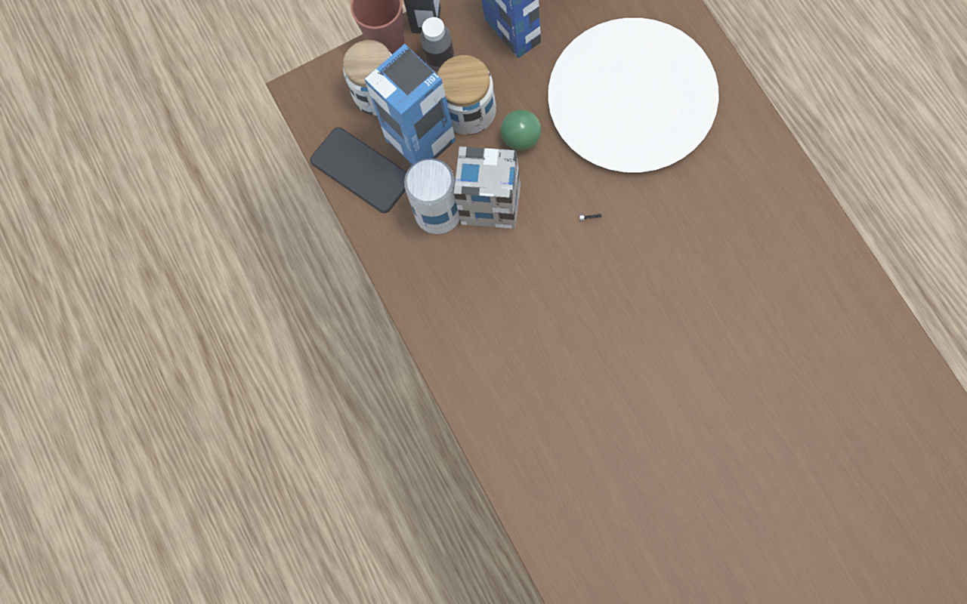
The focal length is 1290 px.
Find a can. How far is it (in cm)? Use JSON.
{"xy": [432, 195], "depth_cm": 168.2}
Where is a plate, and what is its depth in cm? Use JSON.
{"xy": [633, 94], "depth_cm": 183.2}
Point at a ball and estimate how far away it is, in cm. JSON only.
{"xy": [520, 130], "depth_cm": 177.4}
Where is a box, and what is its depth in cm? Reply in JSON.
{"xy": [411, 106], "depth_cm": 164.1}
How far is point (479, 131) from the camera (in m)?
1.827
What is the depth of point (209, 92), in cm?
257.2
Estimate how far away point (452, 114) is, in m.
1.774
